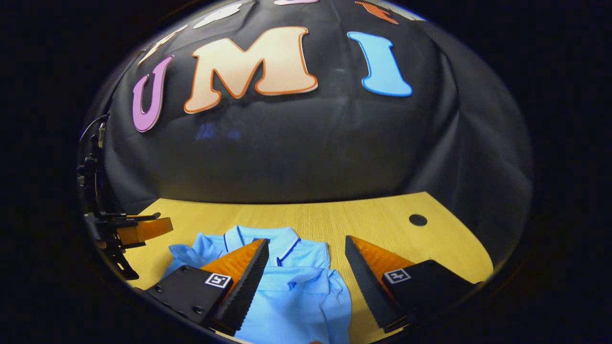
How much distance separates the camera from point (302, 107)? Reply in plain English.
Close to 33.1 centimetres.
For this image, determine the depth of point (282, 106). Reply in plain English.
It's about 32.6 centimetres away.
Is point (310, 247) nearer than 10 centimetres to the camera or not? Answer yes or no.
No
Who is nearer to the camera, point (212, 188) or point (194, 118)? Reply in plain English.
That would be point (194, 118).
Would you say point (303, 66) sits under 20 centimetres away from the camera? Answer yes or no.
No
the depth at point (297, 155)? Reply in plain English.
About 38.1 centimetres from the camera.
